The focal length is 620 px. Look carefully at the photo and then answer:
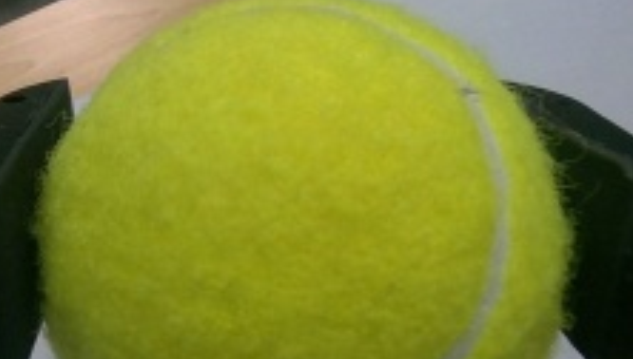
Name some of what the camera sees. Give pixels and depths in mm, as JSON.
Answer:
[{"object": "held tennis ball", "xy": [297, 255], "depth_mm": 70}]

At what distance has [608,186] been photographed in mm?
89

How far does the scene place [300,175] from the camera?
0.234 ft

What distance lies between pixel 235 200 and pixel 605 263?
2.08 inches

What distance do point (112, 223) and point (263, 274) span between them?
0.021 metres

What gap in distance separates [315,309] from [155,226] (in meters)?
0.021

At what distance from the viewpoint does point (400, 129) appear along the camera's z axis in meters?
0.075

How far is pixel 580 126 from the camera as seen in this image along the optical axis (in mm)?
98

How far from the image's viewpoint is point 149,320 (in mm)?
71

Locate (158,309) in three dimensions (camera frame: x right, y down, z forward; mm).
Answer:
(-19, 15, 71)

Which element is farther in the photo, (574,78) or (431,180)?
(574,78)

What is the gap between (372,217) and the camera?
72 millimetres

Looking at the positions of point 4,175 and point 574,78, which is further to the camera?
point 574,78

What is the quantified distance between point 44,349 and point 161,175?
20.9cm

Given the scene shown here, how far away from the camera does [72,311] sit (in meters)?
0.078

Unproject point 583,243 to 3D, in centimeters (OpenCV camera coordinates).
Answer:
(3.8, 0.9, 9.5)

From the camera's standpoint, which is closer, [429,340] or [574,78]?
[429,340]

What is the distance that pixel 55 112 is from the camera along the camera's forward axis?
0.097m
